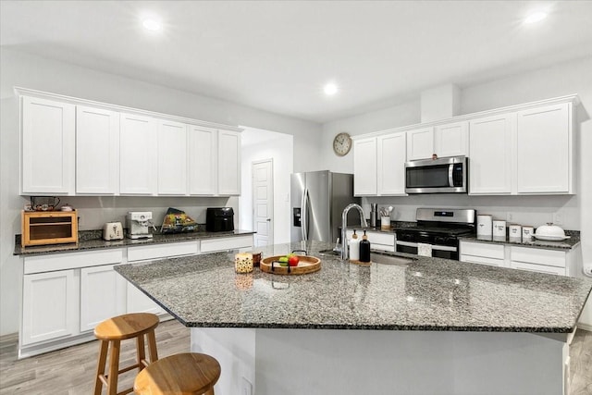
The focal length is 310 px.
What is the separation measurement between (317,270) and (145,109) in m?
3.17

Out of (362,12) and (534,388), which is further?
(362,12)

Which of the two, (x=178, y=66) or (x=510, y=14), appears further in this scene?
(x=178, y=66)

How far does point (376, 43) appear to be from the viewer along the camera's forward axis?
9.40 feet

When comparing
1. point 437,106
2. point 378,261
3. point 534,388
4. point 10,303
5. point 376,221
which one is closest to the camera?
point 534,388

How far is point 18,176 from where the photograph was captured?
2.97 m

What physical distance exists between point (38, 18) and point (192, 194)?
6.94 ft

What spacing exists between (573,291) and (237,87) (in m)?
3.75

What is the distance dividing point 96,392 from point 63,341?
1362 mm

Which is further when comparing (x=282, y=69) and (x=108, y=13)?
(x=282, y=69)

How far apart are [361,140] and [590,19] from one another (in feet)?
8.83

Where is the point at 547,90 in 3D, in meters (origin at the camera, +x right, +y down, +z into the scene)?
(2.77, -1.18, 3.40)

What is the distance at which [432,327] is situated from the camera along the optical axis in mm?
1027

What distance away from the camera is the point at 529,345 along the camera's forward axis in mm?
1195

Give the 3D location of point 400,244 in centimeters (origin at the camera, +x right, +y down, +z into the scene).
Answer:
(133, 60, 389)

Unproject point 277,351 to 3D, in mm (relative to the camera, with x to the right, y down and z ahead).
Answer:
(-77, 655, 1308)

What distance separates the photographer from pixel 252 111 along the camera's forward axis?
486 cm

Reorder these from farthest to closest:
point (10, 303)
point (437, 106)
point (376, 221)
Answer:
point (376, 221) → point (437, 106) → point (10, 303)

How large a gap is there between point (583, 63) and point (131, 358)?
5.20 metres

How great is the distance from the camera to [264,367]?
51.8 inches

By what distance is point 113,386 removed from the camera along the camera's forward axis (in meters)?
1.66

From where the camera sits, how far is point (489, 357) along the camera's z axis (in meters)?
1.25

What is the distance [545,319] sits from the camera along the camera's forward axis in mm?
1073
